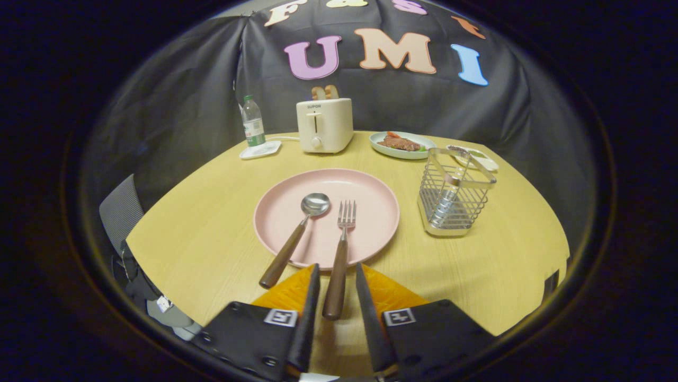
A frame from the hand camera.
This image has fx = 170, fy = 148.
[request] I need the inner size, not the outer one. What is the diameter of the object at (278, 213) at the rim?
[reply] 203 mm
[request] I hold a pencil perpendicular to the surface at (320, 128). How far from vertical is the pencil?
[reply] 86°
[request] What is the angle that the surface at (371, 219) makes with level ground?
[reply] 9°
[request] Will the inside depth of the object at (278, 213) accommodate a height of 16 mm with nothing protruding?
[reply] yes
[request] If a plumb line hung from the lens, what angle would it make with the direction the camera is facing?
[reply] 52°
